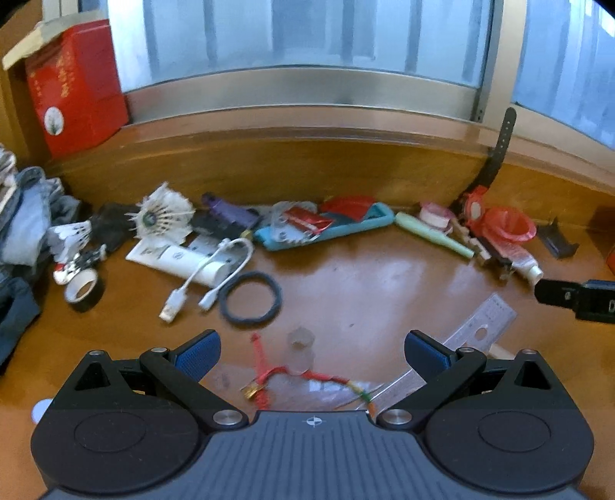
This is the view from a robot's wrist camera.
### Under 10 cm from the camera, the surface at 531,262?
No

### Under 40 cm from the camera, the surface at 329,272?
Yes

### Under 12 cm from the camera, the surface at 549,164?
No

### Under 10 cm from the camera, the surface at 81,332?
No

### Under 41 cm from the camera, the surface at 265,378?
Yes

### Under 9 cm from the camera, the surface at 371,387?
No

